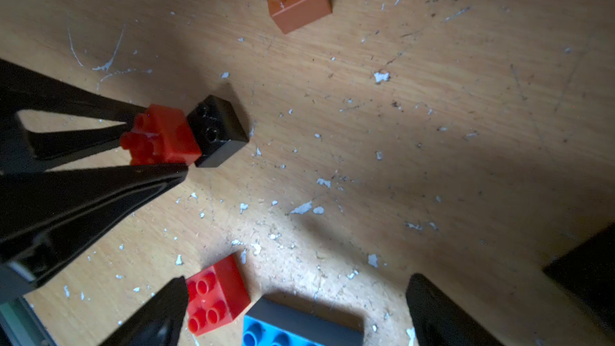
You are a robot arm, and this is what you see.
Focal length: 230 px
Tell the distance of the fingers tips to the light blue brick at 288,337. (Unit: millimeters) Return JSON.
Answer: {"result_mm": 43}
